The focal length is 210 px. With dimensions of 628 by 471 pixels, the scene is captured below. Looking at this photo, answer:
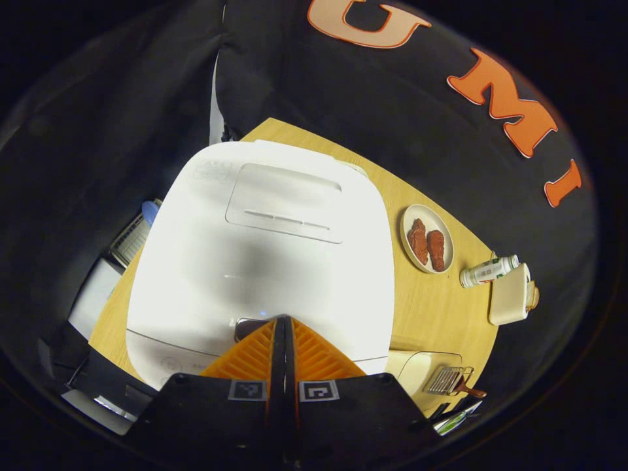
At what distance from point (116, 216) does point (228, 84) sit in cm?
77.5

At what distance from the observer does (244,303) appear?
0.141 m

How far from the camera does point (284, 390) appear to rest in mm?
66

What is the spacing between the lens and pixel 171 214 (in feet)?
0.486

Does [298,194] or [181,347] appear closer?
[181,347]

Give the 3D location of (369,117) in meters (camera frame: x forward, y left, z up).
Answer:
(0.531, -0.187, 0.406)

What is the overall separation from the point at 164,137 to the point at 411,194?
925 mm

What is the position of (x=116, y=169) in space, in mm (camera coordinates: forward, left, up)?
(428, 642, 261)

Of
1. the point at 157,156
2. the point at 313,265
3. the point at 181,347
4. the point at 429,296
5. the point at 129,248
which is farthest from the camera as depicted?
the point at 129,248

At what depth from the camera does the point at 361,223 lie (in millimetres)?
213

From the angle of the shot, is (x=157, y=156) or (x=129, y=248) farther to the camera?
(x=129, y=248)

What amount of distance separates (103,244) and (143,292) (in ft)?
2.846

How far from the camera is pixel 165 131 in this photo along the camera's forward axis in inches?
21.94

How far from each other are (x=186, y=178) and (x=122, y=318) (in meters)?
0.289

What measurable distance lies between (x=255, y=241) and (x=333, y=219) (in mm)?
80

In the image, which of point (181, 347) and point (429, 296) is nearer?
point (181, 347)

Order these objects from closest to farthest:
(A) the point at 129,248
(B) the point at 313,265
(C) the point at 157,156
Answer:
(B) the point at 313,265
(C) the point at 157,156
(A) the point at 129,248

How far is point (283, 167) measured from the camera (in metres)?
0.213

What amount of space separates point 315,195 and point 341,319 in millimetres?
136

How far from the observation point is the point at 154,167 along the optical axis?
2.110 feet

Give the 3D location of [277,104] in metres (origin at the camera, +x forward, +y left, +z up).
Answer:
(0.624, 0.114, 0.553)

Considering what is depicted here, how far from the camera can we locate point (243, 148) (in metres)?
0.208

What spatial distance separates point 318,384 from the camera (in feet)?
0.210
